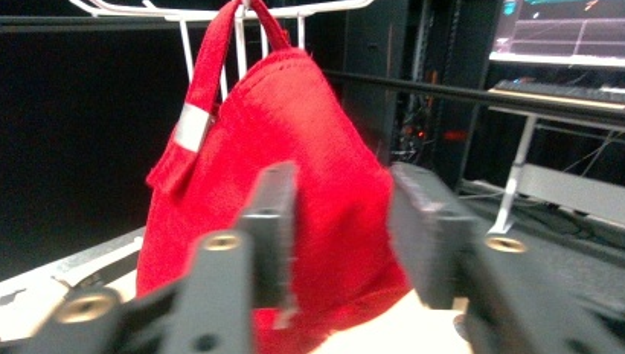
**Question:** Checking: how far is the spot at pixel x=569, y=165 from my camera right now in inches? Number only.
**Answer:** 67

**Question:** How far away does the red cap located at x=323, y=145 sit from the point where this was shot in inches? Number only.
**Answer:** 4

**Question:** I want to know how far the spot at pixel x=98, y=60 is from the red cap located at x=323, y=145. In inches, please. Number only.
**Answer:** 50

**Question:** Estimate how far the spot at pixel x=569, y=165 lies from the spot at pixel x=482, y=165 in the physical scene. In inches, please. Number only.
**Answer:** 18

**Question:** What is the distance between the spot at pixel x=122, y=41 and the spot at pixel x=44, y=264, measured point to point in inches? Number only.
**Answer:** 34

**Question:** How do the spot at pixel x=482, y=165 and the spot at pixel x=122, y=41 compare, which is closer to the camera?
**Answer:** spot at pixel x=122, y=41

**Question:** Answer this for the image: the spot at pixel x=98, y=60 closer to the camera than the spot at pixel x=453, y=222?
**Answer:** nope

**Question:** Looking at this photo, what's the depth of the spot at pixel x=299, y=110 in inches? Number only.
**Answer:** 5

